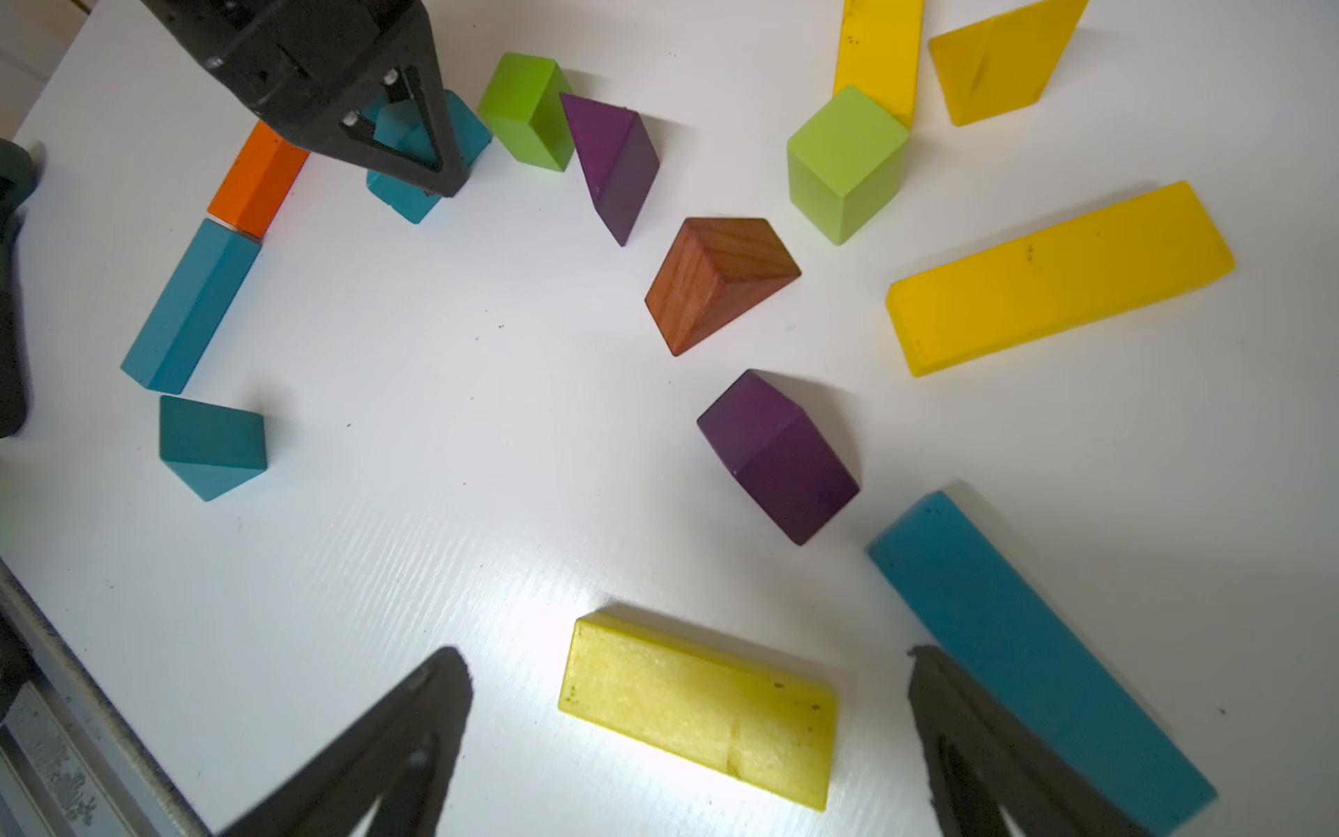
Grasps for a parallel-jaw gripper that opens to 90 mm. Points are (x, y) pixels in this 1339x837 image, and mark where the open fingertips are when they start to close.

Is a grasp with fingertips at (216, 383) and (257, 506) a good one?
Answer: Yes

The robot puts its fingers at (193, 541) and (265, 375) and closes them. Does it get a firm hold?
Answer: Yes

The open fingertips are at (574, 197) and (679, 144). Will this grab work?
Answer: Yes

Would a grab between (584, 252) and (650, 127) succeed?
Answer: Yes

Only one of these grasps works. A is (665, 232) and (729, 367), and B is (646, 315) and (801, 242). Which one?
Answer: A

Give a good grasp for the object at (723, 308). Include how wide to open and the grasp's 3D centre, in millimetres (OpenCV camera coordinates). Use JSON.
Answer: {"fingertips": [[653, 252], [773, 329]], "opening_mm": 60, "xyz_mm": [12, -45, 186]}

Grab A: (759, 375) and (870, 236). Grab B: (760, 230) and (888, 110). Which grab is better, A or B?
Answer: B

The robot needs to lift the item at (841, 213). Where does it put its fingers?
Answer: [[819, 295], [870, 87]]

